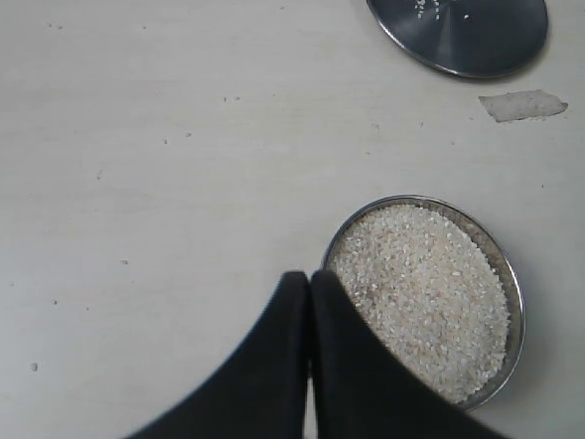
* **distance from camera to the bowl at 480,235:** 14 inches
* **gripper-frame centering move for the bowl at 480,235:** right: 5 inches; down: 4 inches
